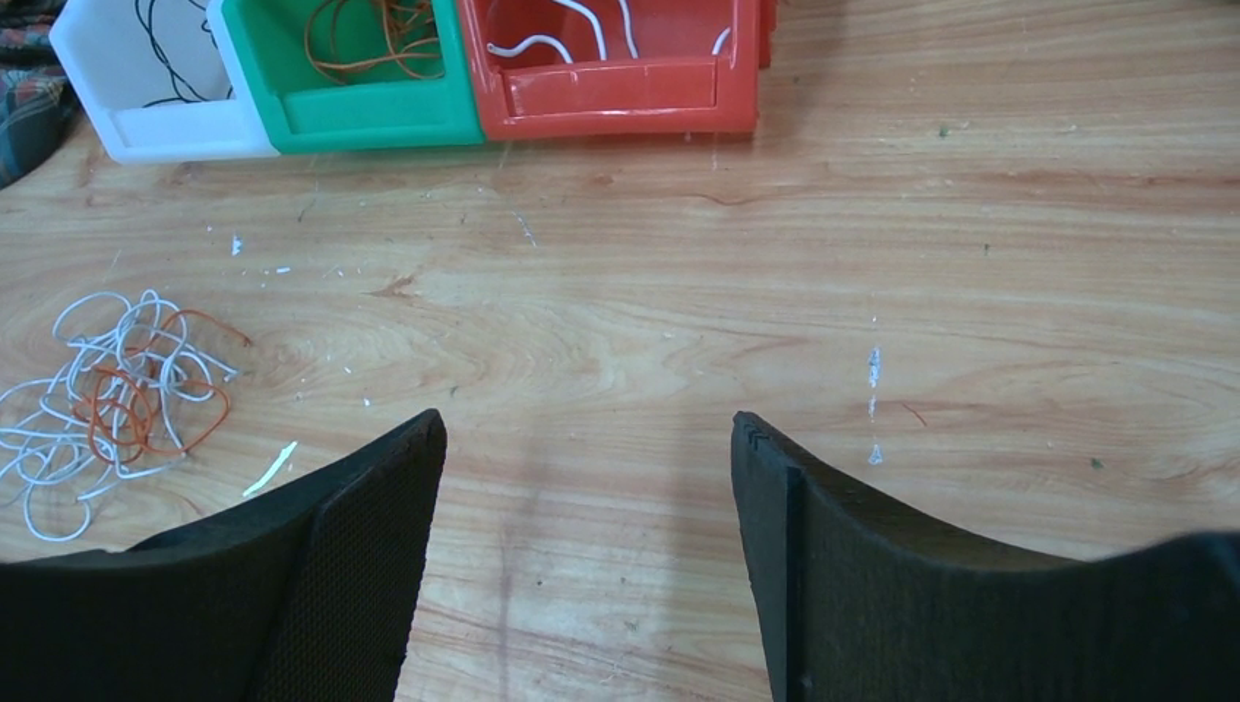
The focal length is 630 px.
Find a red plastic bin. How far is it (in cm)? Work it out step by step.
Pixel: (677, 88)
Endpoints: (471, 70), (756, 70)
Apparent size = 756 - 471 = 285 px
Real size ≈ 11.8 cm
Depth = focal length × real size / apparent size = 630 × 11.8 / 285 = 26.1 cm
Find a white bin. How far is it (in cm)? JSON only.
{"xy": [165, 120], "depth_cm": 33.4}
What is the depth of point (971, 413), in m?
0.212
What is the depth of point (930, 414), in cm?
21.5
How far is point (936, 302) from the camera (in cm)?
22.8
